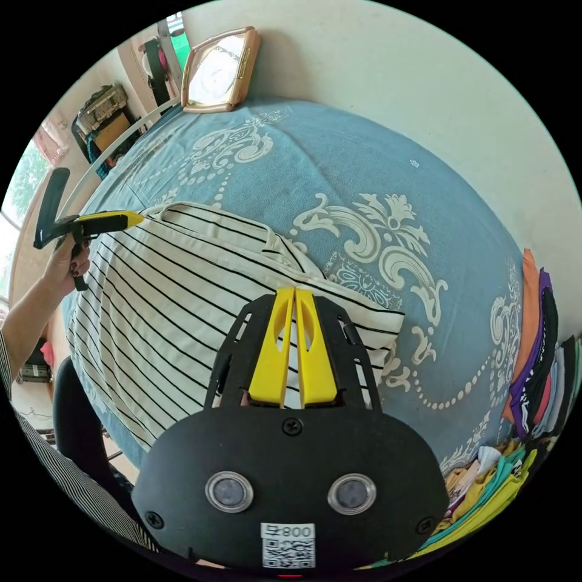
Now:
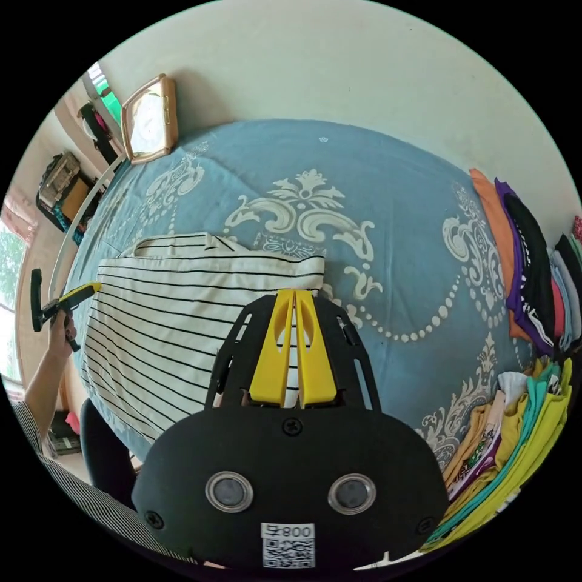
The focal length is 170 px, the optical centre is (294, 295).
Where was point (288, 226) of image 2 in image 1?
[369, 256]
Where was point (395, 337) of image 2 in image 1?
[428, 404]
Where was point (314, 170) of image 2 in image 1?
[404, 198]
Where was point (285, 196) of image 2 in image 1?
[372, 216]
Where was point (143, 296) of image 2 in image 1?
[162, 278]
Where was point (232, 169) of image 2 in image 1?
[311, 155]
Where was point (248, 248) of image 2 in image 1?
[320, 269]
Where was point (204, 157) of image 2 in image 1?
[274, 127]
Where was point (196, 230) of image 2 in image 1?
[253, 216]
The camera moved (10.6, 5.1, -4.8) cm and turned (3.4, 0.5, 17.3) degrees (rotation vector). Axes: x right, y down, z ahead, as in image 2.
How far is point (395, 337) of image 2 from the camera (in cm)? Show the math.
In image 1: (428, 404)
Lens distortion: too large to triangulate
Depth ≈ 23.2 cm
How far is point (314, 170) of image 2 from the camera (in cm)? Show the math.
In image 1: (404, 198)
Lens distortion: too large to triangulate
Depth ≈ 33.0 cm
